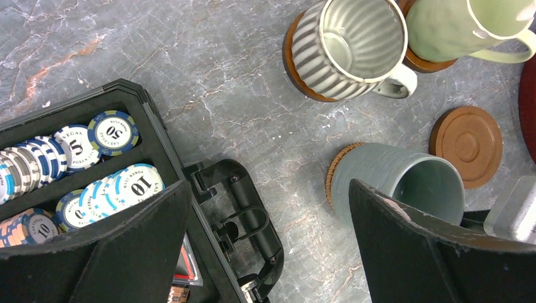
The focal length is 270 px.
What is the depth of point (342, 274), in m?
0.33
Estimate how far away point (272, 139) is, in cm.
30.7
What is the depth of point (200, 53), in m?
0.29
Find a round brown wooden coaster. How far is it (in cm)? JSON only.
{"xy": [466, 138], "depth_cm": 36.1}
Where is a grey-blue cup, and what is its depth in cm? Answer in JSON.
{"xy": [416, 177], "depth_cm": 29.2}
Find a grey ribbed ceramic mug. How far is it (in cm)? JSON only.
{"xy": [351, 34], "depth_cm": 30.4}
